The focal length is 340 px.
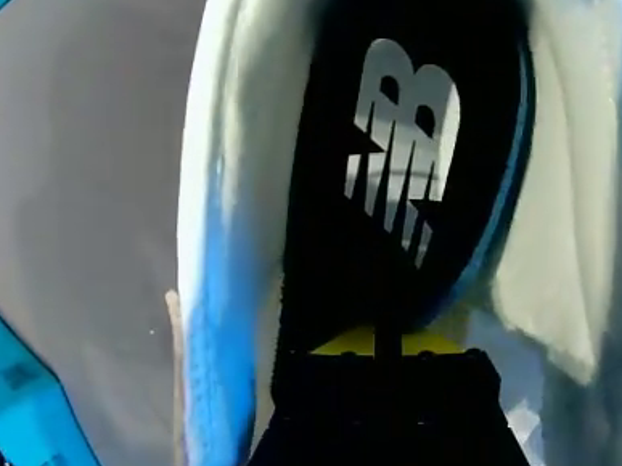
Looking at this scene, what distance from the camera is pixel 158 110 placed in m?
0.155

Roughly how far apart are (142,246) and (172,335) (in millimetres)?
51

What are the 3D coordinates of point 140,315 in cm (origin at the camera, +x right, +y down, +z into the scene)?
(-10.6, 5.2, 18.5)

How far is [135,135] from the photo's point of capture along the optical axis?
0.534ft

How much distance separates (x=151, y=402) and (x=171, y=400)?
0.024 m

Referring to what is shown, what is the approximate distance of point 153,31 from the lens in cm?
15.0

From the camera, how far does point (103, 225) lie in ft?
0.598

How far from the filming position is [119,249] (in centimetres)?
18.0

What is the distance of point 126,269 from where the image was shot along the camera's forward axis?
0.181 m

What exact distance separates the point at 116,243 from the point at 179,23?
0.126 metres

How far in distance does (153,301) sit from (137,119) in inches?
3.87

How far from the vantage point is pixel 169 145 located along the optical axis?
156 millimetres

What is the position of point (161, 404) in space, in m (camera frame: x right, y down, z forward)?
(-0.110, 0.120, 0.200)

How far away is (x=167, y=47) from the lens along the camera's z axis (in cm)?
14.8

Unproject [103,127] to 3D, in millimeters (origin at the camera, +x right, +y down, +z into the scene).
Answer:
(-129, -56, 171)

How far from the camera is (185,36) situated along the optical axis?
0.144 meters
